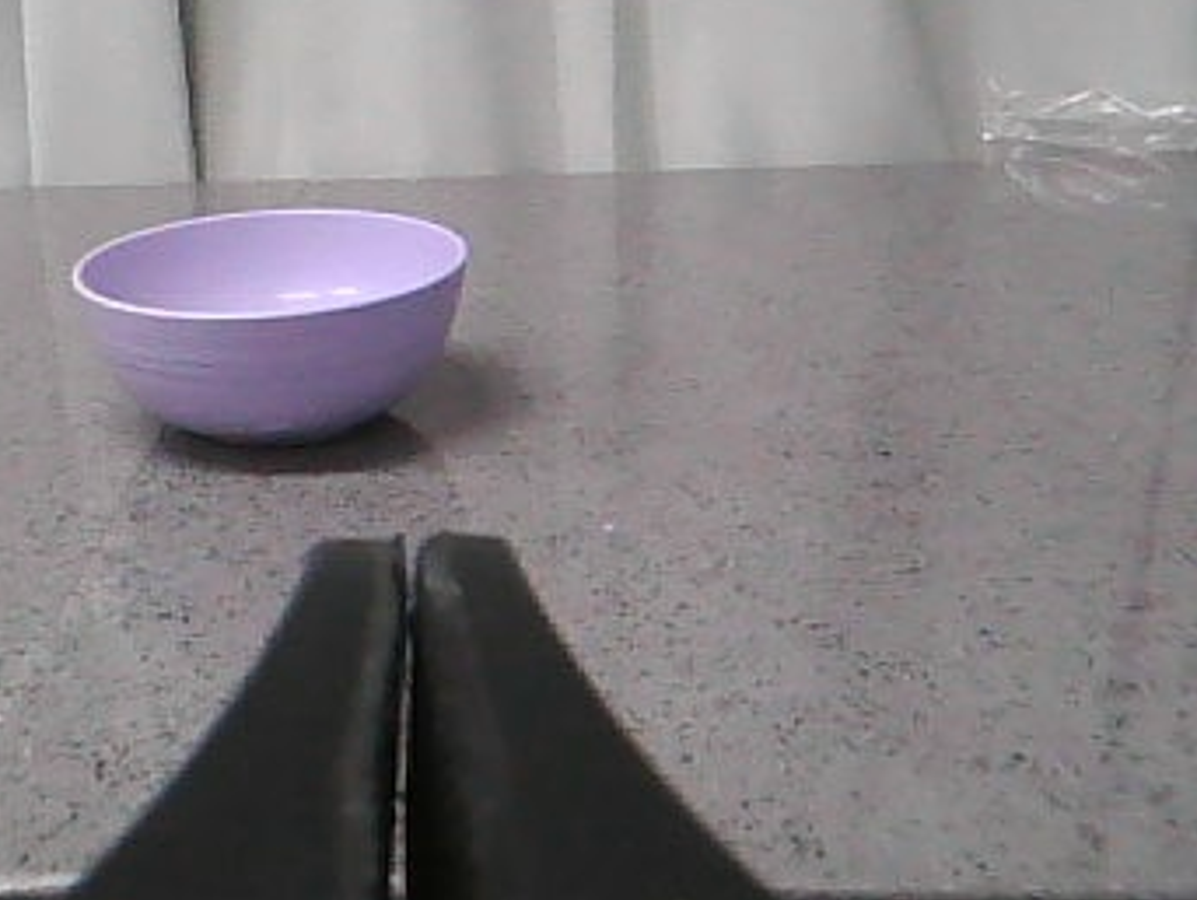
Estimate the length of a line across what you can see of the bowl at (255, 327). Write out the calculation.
True size ≈ 11.6 cm
Edges: (89, 327), (449, 327)
Size in pixels = 449 - 89 = 360 px
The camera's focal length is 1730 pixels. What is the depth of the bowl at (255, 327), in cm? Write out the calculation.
Depth = focal length * true size / size in pixels = 1730 * 11.6 / 360 = 55.7 cm
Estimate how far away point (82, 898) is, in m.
0.074
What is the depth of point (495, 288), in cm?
74.9
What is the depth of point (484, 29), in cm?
96.1
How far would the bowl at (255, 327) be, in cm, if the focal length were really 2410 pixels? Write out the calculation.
Depth = focal length * true size / size in pixels = 2410 * 11.6 / 360 = 77.7 cm
